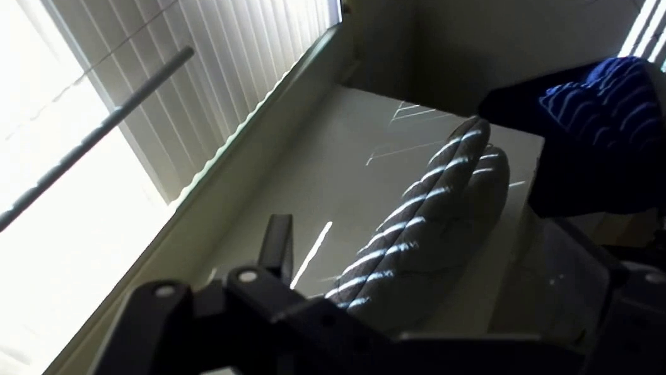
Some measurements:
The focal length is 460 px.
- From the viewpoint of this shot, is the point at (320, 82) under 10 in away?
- No.
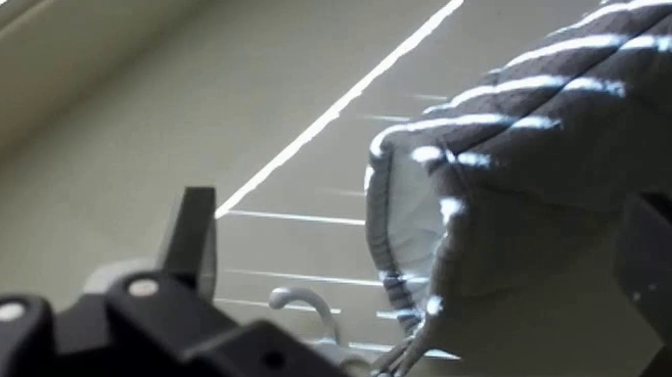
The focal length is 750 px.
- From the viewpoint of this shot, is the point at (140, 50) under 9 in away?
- No.
